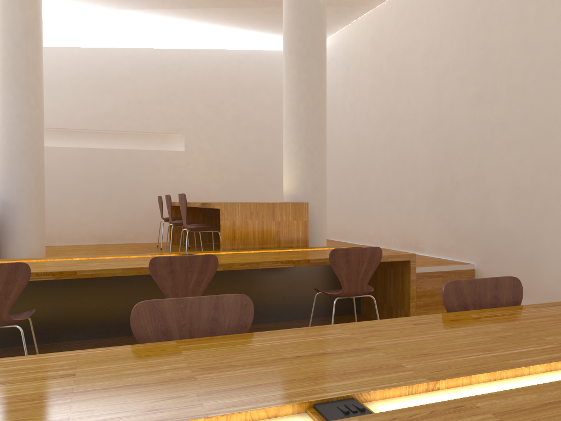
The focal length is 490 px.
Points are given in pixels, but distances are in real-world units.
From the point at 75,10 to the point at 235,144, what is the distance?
9.49 ft

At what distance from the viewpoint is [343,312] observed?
4.22 meters

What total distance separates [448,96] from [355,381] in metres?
4.61

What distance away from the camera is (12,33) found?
4894 mm

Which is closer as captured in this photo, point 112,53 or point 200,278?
point 200,278

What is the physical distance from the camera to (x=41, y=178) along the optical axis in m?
5.12

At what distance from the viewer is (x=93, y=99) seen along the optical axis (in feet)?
22.8

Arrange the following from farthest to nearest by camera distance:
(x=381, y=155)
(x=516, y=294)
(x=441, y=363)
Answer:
(x=381, y=155) > (x=516, y=294) > (x=441, y=363)

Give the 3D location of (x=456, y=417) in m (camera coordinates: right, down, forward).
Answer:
(0.32, 0.38, 0.89)

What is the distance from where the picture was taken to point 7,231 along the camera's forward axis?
194 inches

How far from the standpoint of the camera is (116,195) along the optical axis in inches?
278

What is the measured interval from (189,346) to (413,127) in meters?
4.88

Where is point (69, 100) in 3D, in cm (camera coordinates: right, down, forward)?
(-296, -154, 683)

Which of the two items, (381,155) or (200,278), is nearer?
(200,278)

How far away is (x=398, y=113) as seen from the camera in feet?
19.5

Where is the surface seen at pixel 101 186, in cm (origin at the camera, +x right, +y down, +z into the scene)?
(-257, -35, 699)

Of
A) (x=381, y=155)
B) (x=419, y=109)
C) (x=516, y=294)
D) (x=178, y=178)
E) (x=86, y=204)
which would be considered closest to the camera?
(x=516, y=294)

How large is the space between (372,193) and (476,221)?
197 centimetres

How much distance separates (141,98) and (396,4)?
3.78 metres

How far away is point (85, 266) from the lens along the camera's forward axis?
9.72ft

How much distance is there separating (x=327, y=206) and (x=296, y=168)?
3.30 metres

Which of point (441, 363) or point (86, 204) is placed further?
point (86, 204)

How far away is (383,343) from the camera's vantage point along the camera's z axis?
1.35 metres
